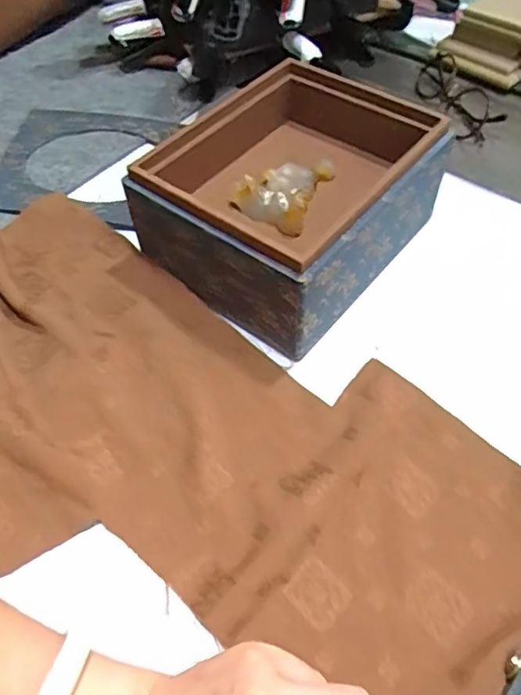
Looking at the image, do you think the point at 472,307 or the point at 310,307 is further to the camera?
the point at 472,307

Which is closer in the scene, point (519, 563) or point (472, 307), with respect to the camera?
point (519, 563)

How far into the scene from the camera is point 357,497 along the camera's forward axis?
1.137ft

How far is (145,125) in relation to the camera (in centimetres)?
58.4

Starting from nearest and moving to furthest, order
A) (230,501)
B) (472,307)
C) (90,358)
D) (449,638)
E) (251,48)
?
(449,638) → (230,501) → (90,358) → (472,307) → (251,48)

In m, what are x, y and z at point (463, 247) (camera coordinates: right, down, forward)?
(0.179, -0.088, 0.483)

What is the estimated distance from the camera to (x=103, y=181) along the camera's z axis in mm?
572

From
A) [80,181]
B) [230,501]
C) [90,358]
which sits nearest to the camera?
[230,501]

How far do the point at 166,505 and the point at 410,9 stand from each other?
0.66 meters

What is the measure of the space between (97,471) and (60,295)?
15.1cm

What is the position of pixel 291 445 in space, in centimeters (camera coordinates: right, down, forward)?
(2.1, 6.8, 37.9)

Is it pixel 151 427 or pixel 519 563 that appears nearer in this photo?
pixel 519 563

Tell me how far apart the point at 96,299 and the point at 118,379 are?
83mm

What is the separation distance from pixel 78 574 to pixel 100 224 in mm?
302

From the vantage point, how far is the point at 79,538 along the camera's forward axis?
0.35 metres

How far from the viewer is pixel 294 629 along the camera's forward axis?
1.009 feet

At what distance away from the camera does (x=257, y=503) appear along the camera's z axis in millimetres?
349

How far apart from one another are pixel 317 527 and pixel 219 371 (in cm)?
14.2

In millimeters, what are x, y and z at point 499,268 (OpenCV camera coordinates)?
(208, -68, 476)

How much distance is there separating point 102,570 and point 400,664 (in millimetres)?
181

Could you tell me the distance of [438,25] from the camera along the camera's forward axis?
0.69m

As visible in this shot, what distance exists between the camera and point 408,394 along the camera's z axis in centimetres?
39.9

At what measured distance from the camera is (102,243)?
0.49 m
